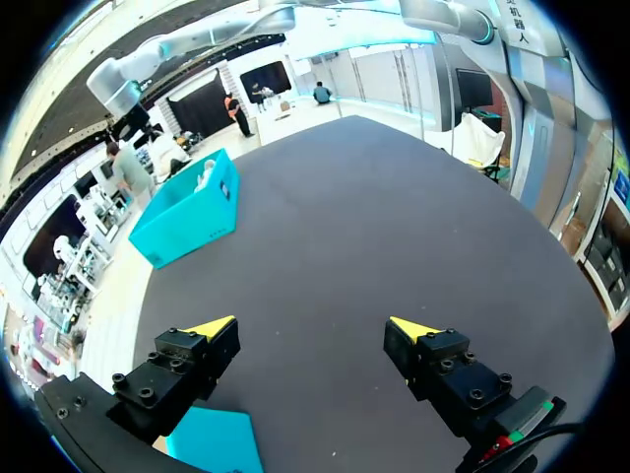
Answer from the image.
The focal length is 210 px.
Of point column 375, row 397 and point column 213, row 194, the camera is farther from point column 213, row 194.
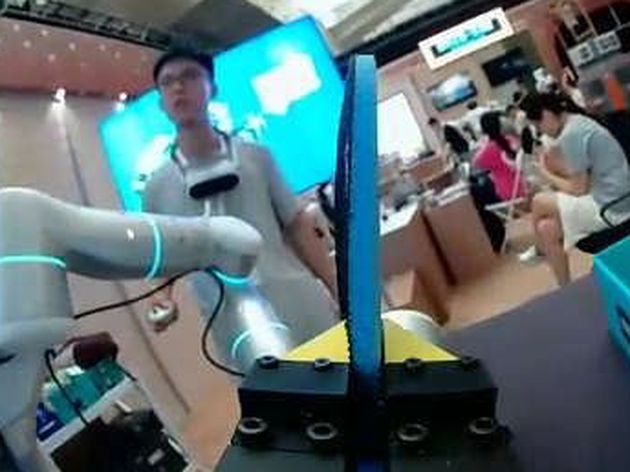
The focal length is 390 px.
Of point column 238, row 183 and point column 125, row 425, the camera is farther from point column 125, row 425.
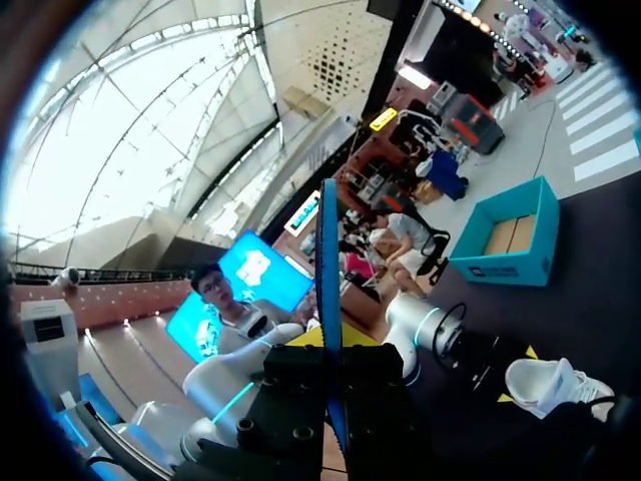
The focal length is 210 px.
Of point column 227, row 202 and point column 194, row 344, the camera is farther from point column 227, row 202.
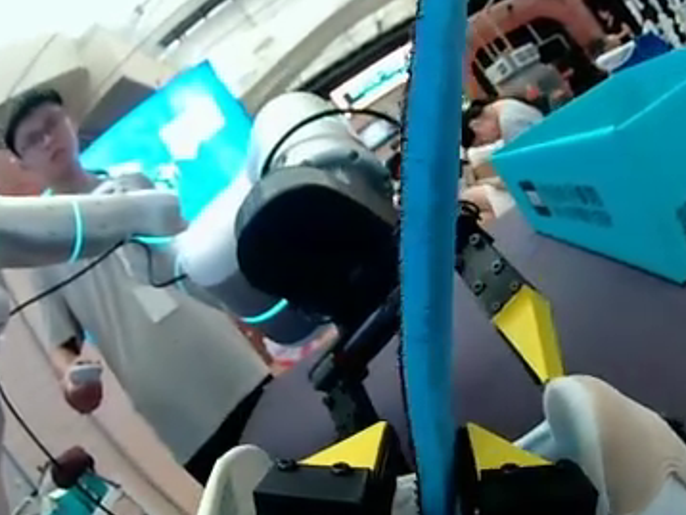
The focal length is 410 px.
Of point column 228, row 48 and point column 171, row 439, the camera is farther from point column 228, row 48.
